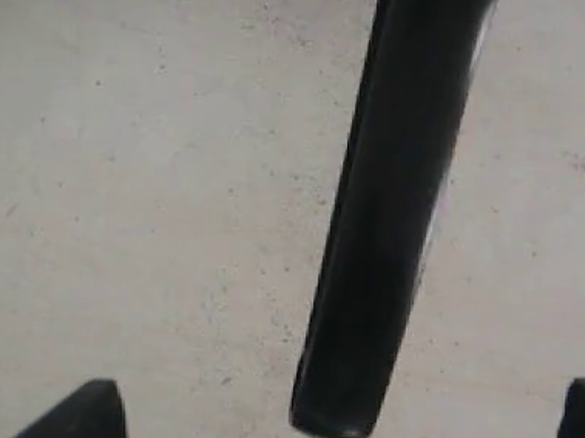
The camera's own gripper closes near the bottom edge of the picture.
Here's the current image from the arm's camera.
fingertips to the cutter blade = 1 centimetre right, then 5 centimetres up, then 1 centimetre back
